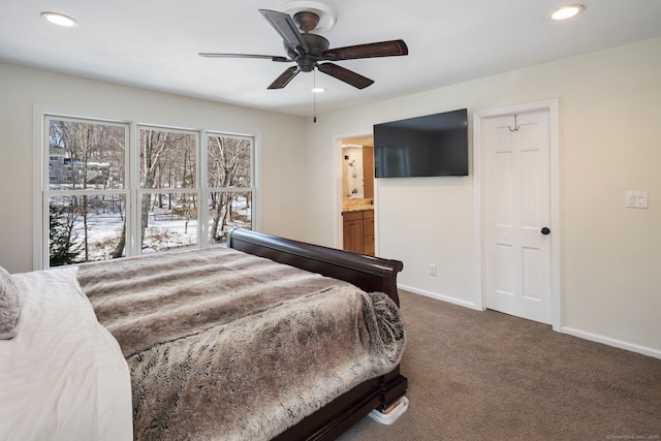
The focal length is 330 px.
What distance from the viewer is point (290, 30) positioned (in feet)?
5.56

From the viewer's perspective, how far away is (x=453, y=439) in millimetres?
1756

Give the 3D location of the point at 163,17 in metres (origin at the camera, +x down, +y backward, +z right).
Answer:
(-1.32, -2.16, -1.08)

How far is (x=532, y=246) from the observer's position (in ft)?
10.6

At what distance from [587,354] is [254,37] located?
3.50m

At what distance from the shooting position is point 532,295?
3.26 meters

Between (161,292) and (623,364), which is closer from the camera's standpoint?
(161,292)

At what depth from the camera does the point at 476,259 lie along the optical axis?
11.6 ft

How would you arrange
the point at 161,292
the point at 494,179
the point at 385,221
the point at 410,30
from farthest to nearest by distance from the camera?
1. the point at 385,221
2. the point at 494,179
3. the point at 410,30
4. the point at 161,292

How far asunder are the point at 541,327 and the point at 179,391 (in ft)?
10.3

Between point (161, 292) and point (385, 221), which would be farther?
point (385, 221)

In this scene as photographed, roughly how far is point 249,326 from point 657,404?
244 cm

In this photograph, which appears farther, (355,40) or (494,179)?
(494,179)

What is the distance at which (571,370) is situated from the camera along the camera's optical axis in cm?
238

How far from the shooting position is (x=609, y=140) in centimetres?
269

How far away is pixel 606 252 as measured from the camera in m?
2.75

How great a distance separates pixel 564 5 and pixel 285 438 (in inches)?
112

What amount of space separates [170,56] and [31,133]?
152 cm

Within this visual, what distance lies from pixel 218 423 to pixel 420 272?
318 centimetres

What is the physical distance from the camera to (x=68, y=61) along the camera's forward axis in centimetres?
287

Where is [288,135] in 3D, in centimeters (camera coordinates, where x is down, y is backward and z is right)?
(-129, -510, -64)

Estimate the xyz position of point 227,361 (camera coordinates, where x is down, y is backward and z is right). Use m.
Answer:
(0.57, -1.35, -0.42)

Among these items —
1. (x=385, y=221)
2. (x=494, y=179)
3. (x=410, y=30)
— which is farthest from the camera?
(x=385, y=221)
